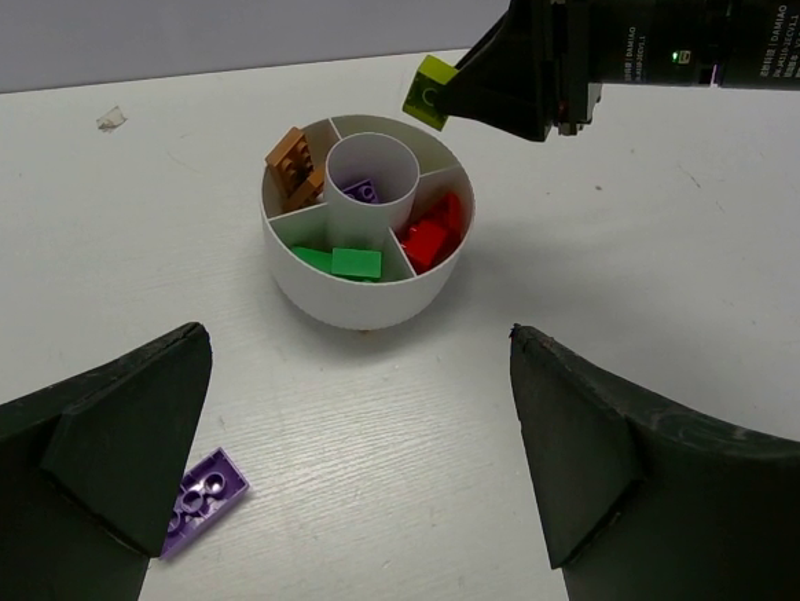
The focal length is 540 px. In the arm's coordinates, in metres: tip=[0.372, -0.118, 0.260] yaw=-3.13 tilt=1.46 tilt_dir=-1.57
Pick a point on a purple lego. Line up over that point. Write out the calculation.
Purple lego: at (215, 484)
Spot straight below the gripper: (318, 504)
Offset right in the picture ≈ -0.067 m
Offset up in the picture ≈ 0.007 m
Picture right, in the arm's axes = (cos(yaw), sin(yaw)) = (cos(-3.13), sin(-3.13)) = (-1.000, -0.012)
Picture up, in the arm's axes = (-sin(yaw), cos(yaw)) = (0.012, -1.000)
Move = offset right · picture right + offset up · picture up = -0.067 · (-1.000, -0.012) + 0.007 · (0.012, -1.000) = (0.067, -0.006) m
New position = tip + move = (0.372, -0.118) + (0.067, -0.006) = (0.439, -0.124) m
Length of the move = √(0.067² + (-0.006)²) = 0.067 m
Lined up before moving (within 0.02 m)? 0.067 ≥ 0.02, so no
